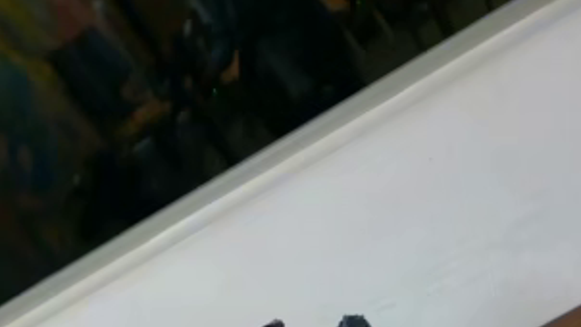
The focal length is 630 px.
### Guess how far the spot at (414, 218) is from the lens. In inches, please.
28.0

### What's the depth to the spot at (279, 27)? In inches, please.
29.0

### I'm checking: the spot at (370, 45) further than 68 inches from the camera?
nope

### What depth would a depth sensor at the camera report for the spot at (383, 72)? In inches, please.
29.5

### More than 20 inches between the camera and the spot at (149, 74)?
yep

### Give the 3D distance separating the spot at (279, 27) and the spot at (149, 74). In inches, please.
6.5

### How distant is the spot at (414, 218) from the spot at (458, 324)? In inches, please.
6.4

